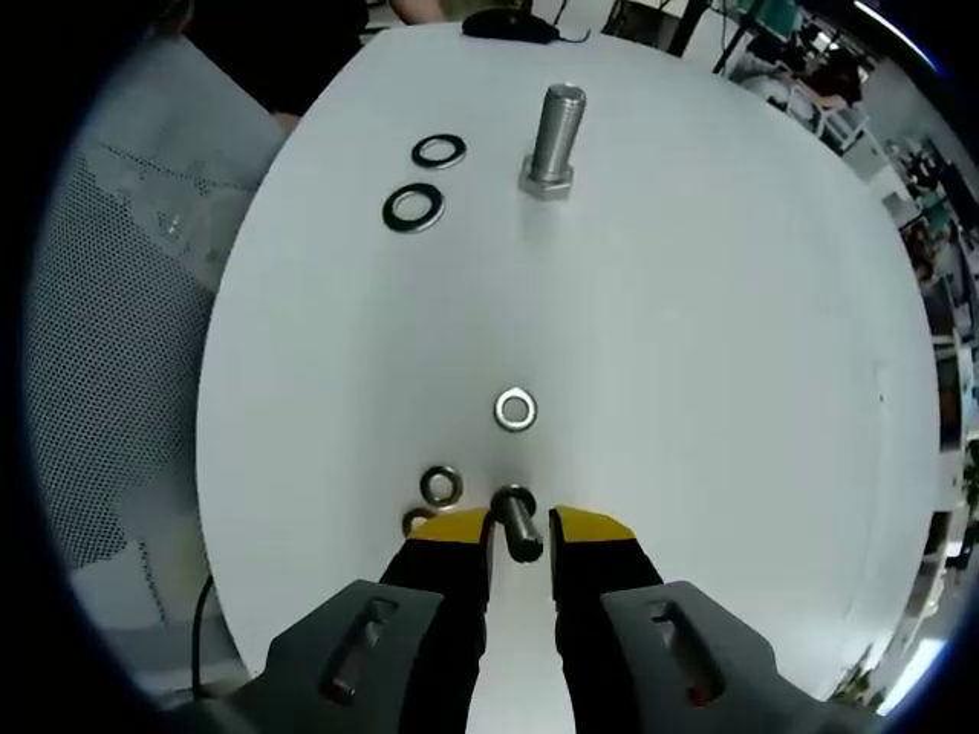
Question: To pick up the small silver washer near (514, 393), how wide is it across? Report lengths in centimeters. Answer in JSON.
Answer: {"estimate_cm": 1.9}

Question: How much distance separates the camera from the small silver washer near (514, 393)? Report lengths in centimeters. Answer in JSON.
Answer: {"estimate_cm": 14.5}

